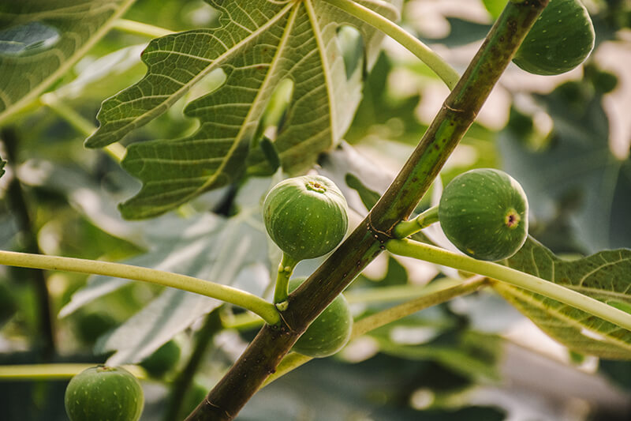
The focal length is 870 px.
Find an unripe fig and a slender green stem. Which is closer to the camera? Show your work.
Unripe fig: at (484, 214), depth ~ 30.1 cm
Slender green stem: at (392, 316), depth ~ 36.9 cm
Compare the depths: 30.1 < 36.9
Closer to the camera: unripe fig
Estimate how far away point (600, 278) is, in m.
0.371
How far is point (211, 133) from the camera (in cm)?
41.3
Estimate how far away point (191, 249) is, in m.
0.476
